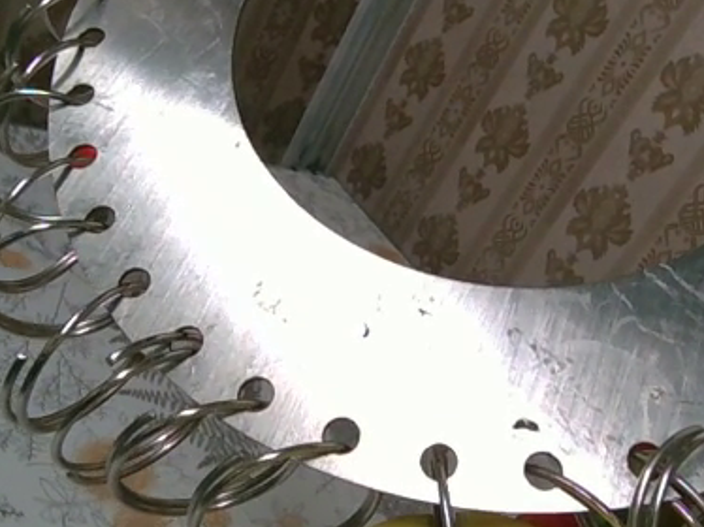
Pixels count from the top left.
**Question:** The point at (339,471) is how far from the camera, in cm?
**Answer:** 8.2 centimetres

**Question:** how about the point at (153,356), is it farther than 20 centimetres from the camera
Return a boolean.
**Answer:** false

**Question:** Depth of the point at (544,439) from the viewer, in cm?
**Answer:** 8.1 centimetres

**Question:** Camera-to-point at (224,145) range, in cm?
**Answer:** 10.4 centimetres

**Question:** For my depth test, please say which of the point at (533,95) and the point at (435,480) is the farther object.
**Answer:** the point at (533,95)

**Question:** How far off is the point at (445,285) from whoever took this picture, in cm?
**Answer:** 9.0 centimetres

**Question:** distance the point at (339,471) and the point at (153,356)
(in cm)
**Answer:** 2.7 centimetres

